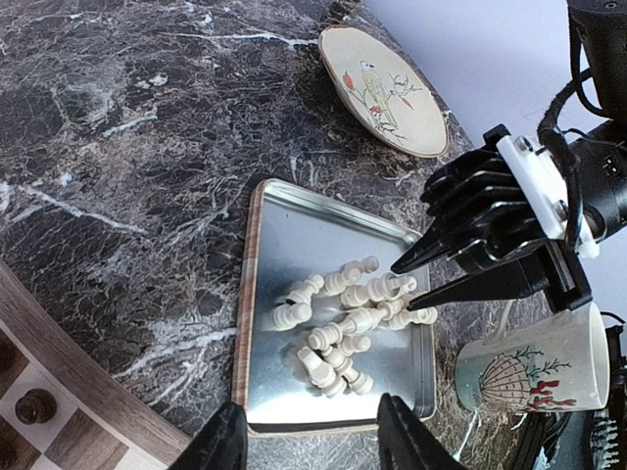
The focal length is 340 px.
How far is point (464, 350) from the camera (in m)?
0.295
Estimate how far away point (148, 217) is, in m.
0.188
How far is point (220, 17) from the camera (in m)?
0.288
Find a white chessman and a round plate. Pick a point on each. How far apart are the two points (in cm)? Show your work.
White chessman: pixel (323, 376), depth: about 19.7 cm
Round plate: pixel (377, 83), depth: about 37.4 cm
Offset in the image plane: about 28.3 cm
Depth offset = 37.4 - 19.7 = 17.7 cm
Distance = sqrt(offset in the image plane^2 + depth offset^2) = sqrt(28.3^2 + 17.7^2) = 33.4 cm
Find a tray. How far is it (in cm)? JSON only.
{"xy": [304, 232], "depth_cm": 24.6}
